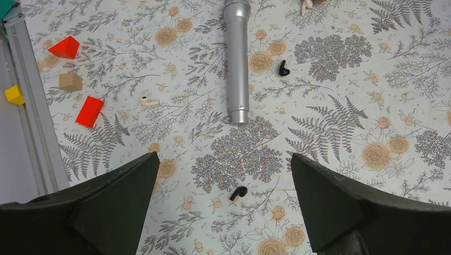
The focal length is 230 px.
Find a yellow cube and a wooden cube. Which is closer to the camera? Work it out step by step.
Yellow cube: at (14, 95), depth ≈ 43.7 cm
Wooden cube: at (71, 82), depth ≈ 38.9 cm
Compare the depths: 38.9 < 43.7
Closer to the camera: wooden cube
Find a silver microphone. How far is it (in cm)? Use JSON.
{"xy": [236, 59], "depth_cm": 36.8}
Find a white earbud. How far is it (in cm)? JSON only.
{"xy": [149, 101], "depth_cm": 39.5}
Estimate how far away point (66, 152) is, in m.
0.39
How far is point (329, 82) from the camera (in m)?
0.38
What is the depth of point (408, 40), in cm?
38.8
